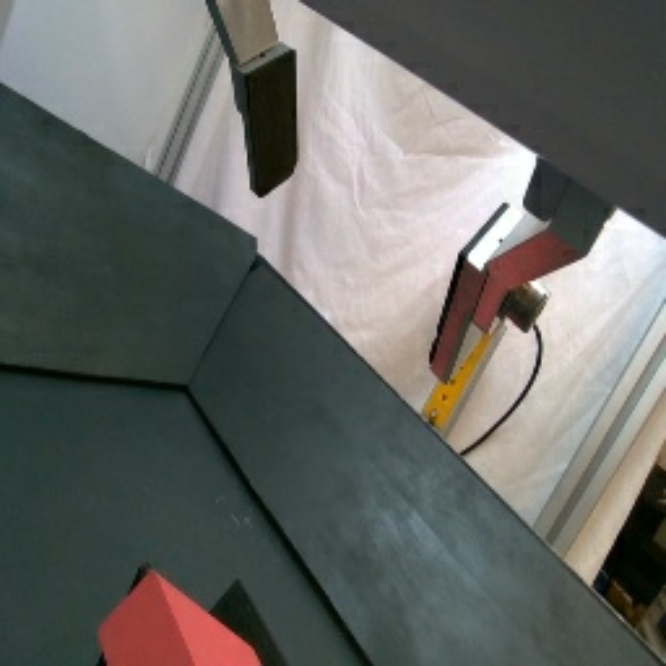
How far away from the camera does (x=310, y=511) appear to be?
44.9 cm

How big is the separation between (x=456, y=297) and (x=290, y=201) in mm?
711

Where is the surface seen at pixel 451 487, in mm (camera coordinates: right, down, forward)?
(144, 130, 465)

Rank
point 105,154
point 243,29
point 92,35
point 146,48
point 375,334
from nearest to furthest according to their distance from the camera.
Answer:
point 243,29 → point 105,154 → point 375,334 → point 92,35 → point 146,48

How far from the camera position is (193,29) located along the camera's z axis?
36.65 inches

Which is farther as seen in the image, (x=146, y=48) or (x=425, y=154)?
(x=146, y=48)

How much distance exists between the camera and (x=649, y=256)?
0.50 meters

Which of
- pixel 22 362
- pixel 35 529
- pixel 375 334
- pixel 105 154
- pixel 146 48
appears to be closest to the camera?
pixel 35 529

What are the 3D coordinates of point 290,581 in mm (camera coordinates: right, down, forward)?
(-35, 183, 403)

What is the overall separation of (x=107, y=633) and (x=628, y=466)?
1.735 feet

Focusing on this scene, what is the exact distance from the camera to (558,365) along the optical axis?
53.3 centimetres

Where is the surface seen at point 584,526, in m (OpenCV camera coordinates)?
(0.305, 0.169, 0.475)

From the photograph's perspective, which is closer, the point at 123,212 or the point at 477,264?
the point at 477,264

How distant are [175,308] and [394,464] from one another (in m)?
0.32

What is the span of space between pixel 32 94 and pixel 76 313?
0.56 metres

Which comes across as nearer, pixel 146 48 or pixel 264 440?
pixel 264 440

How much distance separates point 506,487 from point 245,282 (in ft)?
1.45

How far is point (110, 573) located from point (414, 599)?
27.6cm

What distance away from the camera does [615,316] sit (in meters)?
0.51

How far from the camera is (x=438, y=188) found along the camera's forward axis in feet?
2.13

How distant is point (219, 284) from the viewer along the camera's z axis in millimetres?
611

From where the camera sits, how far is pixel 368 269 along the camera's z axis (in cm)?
68.4

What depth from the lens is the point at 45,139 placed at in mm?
419
